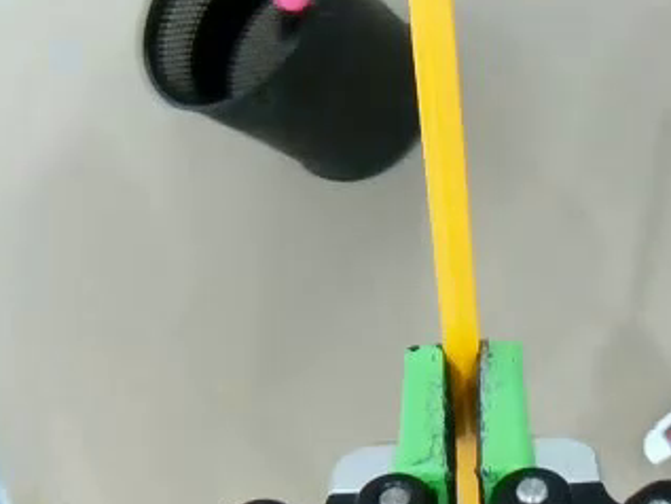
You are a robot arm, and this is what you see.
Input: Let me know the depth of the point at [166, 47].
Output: 0.287 m
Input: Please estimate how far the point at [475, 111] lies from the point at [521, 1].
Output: 0.053 m
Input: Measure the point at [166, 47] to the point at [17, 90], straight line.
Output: 0.256 m
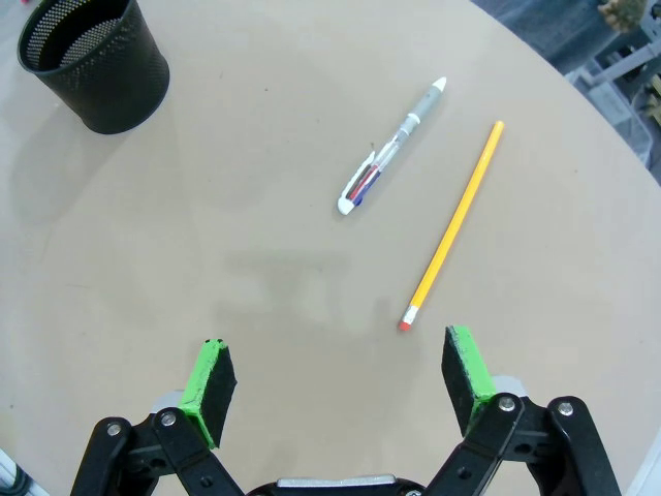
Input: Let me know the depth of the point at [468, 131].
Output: 0.275 m
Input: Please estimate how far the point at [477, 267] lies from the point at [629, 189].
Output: 0.222 m
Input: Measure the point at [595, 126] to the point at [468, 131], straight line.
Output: 0.166 m
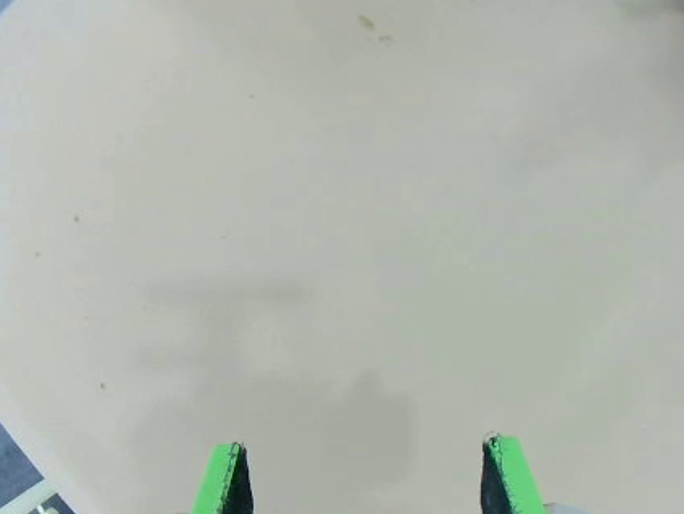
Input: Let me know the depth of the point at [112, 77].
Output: 0.300 m
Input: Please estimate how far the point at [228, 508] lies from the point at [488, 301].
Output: 0.207 m
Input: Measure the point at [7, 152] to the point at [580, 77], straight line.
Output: 0.325 m
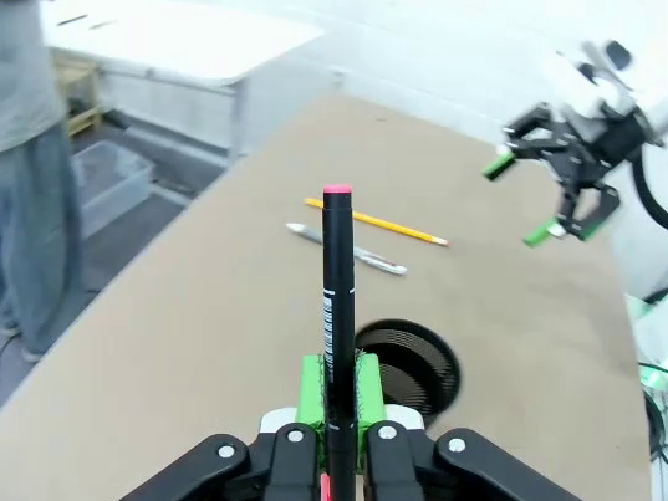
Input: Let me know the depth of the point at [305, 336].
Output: 0.408 m
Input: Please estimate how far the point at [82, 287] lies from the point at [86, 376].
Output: 1.059 m
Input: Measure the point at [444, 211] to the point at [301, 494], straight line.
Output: 0.559 m
